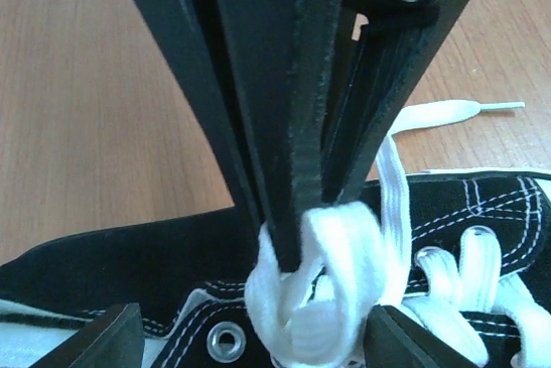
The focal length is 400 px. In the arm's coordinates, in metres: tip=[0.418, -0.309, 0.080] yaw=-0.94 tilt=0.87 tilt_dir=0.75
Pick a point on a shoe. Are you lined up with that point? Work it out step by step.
Shoe: at (469, 249)
Spot straight below the gripper: (255, 330)
Error right in the picture: about 0.062 m
Error up in the picture: about 0.024 m
Picture right, in the arm's axes = (cos(yaw), sin(yaw)) = (cos(-0.94), sin(-0.94)) = (0.590, -0.808)
Picture up, in the arm's axes = (-sin(yaw), cos(yaw)) = (0.808, 0.590)
Move = error right * picture right + error up * picture up = 0.062 * (0.590, -0.808) + 0.024 * (0.808, 0.590) = (0.056, -0.036) m
Goal = tip + move = (0.418, -0.309) + (0.056, -0.036) = (0.474, -0.345) m
Distance to move = sqrt(0.056^2 + (-0.036)^2) = 0.067 m
Lined up (within 0.02 m)? 0.067 >= 0.02, so no
